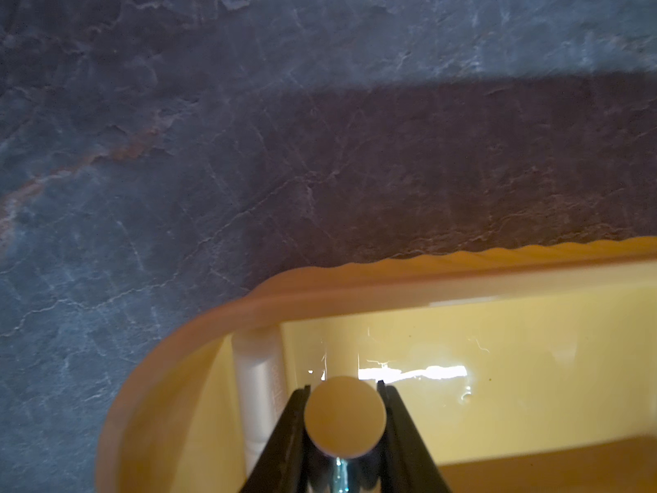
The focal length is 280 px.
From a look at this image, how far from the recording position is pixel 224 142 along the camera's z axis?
116 millimetres

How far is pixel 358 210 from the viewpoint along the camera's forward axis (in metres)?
0.121

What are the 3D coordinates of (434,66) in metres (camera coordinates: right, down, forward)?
(0.043, -0.068, 0.109)

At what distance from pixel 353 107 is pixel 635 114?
0.401 ft

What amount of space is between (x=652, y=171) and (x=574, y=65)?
59mm

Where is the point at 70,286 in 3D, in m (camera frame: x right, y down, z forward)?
(-0.114, 0.017, 0.130)

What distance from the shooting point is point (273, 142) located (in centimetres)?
11.6

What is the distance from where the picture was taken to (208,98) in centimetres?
11.3

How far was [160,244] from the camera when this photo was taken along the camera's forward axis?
0.125 m

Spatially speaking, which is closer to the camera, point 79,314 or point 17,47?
point 17,47

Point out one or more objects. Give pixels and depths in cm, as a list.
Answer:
- round-ended lipstick (345,415): 7.0 cm

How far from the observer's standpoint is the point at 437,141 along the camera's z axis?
0.115 meters

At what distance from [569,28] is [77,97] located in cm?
19.8

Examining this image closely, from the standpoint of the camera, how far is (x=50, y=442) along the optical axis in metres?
0.146

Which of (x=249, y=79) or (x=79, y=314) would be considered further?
(x=79, y=314)

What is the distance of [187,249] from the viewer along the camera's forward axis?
126 mm

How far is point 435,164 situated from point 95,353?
17.6 cm
